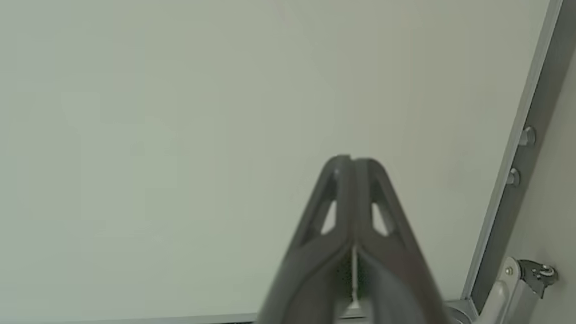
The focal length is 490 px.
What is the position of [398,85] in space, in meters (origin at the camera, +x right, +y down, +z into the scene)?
(0.180, -0.126, 0.785)

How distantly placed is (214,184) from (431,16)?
1.477ft

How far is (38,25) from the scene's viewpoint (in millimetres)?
699

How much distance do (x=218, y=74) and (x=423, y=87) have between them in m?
0.328

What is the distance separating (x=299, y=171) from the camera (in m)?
0.862

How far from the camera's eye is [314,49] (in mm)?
748

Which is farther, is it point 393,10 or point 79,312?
point 79,312

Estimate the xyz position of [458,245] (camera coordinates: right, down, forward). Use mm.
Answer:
(355, 172, 987)

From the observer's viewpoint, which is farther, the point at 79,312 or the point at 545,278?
the point at 79,312

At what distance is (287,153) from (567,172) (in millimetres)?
489

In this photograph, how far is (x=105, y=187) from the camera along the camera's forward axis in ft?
2.770

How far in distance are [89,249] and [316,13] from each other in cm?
57.7

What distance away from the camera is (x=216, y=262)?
3.126 feet

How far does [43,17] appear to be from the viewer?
0.694m

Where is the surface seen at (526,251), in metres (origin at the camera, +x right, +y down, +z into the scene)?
(0.484, 0.181, 0.948)

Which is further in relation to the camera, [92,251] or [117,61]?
[92,251]

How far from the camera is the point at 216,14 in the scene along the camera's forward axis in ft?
2.344

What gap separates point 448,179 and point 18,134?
0.720 metres

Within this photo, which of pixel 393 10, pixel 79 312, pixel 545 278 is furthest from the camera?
pixel 79 312

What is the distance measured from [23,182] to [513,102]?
0.822m

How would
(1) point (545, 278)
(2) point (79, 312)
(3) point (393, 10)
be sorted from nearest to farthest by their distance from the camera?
(3) point (393, 10)
(1) point (545, 278)
(2) point (79, 312)

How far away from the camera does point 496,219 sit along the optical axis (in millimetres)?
1044

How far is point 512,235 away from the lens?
3.299 ft
